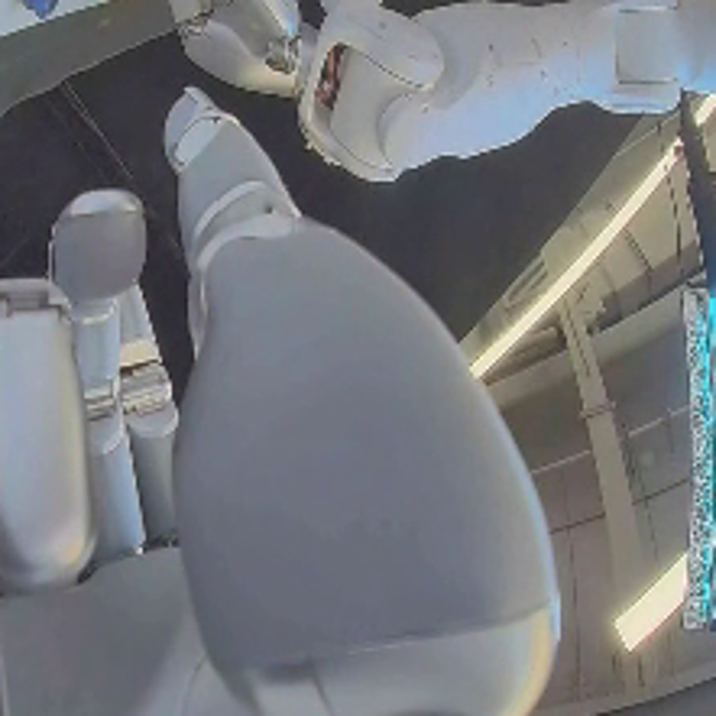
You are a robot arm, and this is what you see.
**Question:** Would you say the surface at (11, 34) lies more than 5 inches from where the camera is?
**Answer:** Yep

**Question:** Would you say the surface at (526, 163) lies more than 84 inches from where the camera is?
**Answer:** Nope

**Question:** Would you say the surface at (24, 17) lies more than 3 inches from where the camera is?
**Answer:** Yep

**Question:** Would you say the surface at (92, 30) lies more than 5 inches from where the camera is?
**Answer:** Yep

